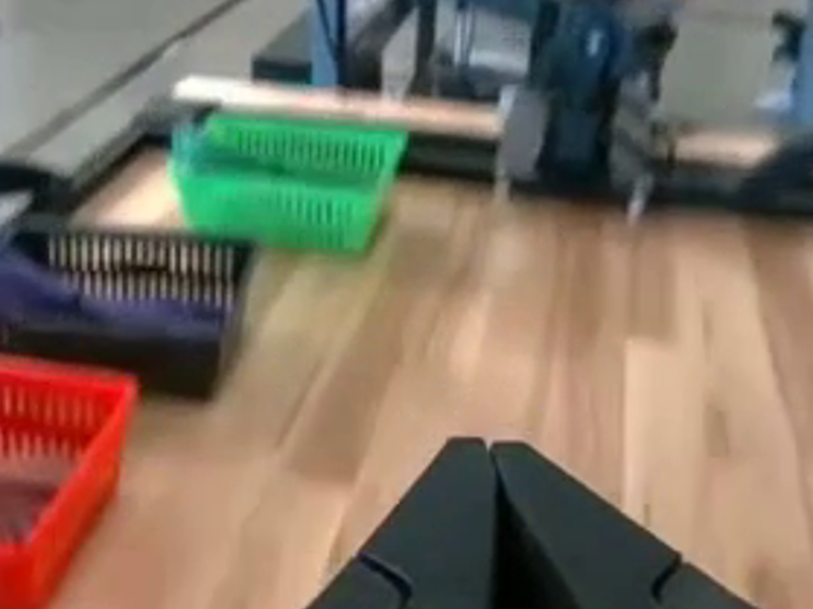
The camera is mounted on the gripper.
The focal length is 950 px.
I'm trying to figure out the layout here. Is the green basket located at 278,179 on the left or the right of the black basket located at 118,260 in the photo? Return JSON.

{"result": "right"}

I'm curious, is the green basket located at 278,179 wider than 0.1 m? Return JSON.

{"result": true}

